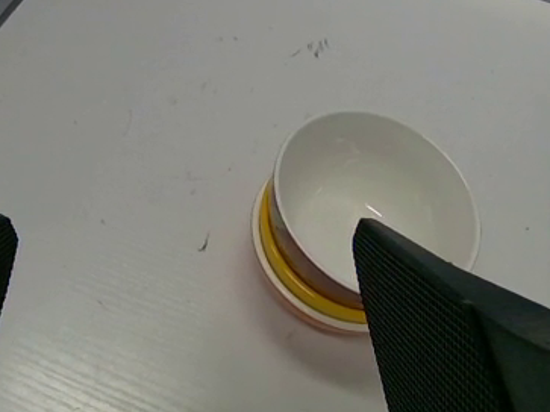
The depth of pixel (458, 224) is 13 in.
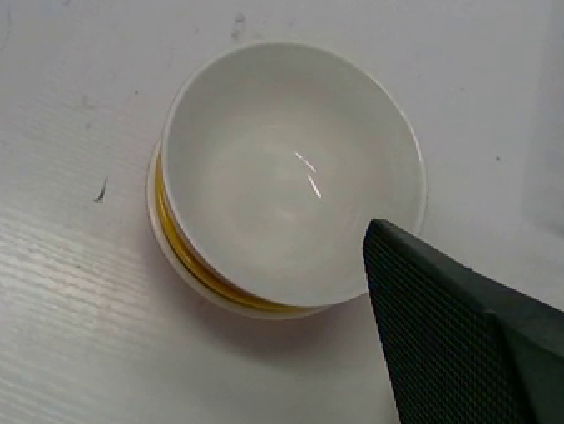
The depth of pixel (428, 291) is 4 in.
